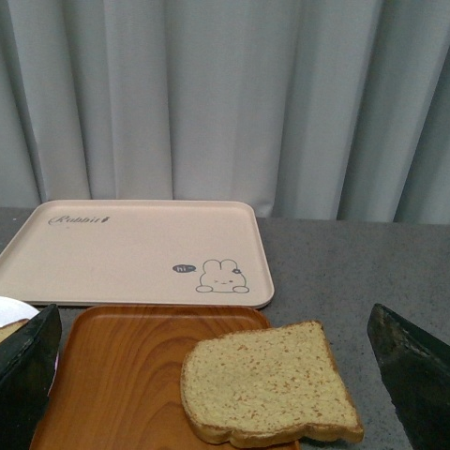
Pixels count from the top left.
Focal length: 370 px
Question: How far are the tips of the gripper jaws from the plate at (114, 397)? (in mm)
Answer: Looks like 292 millimetres.

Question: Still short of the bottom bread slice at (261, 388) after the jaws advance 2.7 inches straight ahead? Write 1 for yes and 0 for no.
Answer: 1

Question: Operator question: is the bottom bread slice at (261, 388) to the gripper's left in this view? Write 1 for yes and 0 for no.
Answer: 0

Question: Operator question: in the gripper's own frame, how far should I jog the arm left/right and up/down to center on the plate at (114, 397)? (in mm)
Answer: In the end effector's frame, pointing the fingers straight at the plate at (114, 397) calls for a shift of 67 millimetres to the left and 243 millimetres down.

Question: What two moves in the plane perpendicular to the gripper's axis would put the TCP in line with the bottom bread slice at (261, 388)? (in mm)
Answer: You'd move 66 millimetres to the right and 215 millimetres down.

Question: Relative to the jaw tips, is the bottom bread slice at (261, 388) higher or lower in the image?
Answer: In the image, the bottom bread slice at (261, 388) appears lower than the jaw tips.

